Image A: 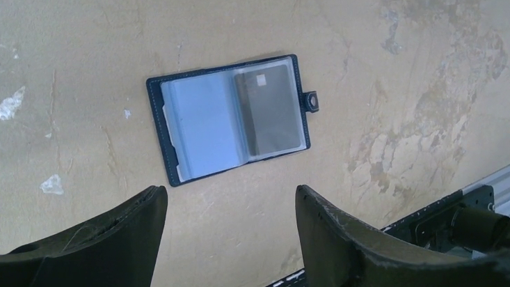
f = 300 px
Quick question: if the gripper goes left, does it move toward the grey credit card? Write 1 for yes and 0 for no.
0
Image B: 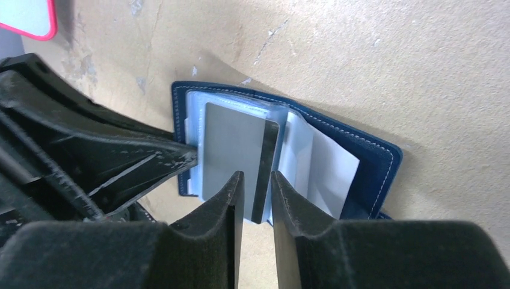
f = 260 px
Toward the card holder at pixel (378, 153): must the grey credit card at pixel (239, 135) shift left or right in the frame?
Right
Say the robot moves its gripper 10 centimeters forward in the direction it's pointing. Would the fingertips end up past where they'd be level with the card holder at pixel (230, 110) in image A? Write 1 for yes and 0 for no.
0
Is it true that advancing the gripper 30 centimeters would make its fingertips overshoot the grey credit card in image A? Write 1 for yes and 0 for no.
1
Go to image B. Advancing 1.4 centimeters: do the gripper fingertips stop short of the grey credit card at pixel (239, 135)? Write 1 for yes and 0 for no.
1
